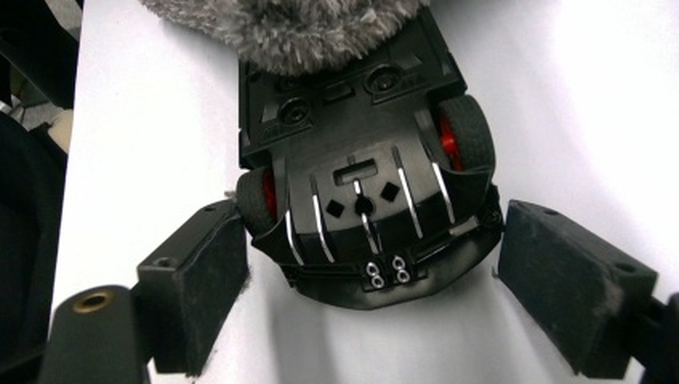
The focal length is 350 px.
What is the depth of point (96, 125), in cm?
15.4
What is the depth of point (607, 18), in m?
0.136
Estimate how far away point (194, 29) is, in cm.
16.9
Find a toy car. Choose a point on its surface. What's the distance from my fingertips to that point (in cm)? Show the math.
Where the fingertips would meet: at (366, 218), depth ≈ 11.2 cm
Toy car: at (365, 192), depth ≈ 7.4 cm
Ahead = object depth - fingertip depth = 7.4 - 11.2 = -3.8 cm
Right of the fingertips ≈ -0.3 cm
Down from the fingertips ≈ -0.8 cm
Distance = √(ahead² + right² + down²) = √((-3.8)² + (-0.3)² + (-0.8)²) = 3.9 cm
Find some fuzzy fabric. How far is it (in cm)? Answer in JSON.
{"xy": [298, 36], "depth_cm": 8.6}
